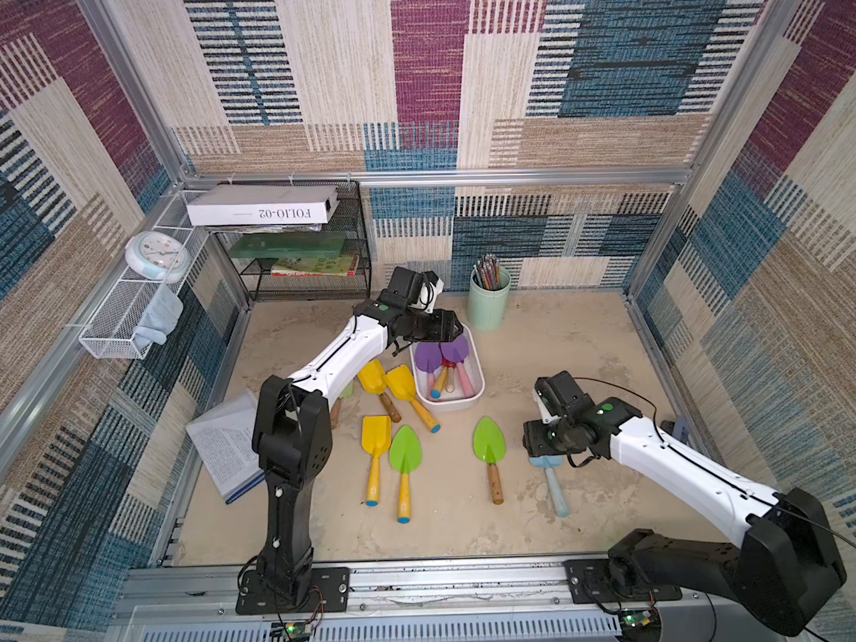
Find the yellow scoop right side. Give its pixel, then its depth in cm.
(436, 393), 95.7 cm
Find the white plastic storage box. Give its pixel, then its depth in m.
(477, 380), 1.005 m
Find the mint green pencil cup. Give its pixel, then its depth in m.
(486, 306), 1.080 m
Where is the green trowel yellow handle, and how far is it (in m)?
(405, 452), 0.918 m
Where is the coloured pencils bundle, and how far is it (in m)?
(487, 268), 1.047 m
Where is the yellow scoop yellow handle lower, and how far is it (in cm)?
(376, 432), 93.4 cm
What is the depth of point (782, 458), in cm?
76.0
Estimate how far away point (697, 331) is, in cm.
99.3
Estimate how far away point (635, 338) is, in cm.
112.9
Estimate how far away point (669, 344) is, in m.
1.108
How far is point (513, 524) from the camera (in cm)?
82.5
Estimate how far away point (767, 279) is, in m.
0.781
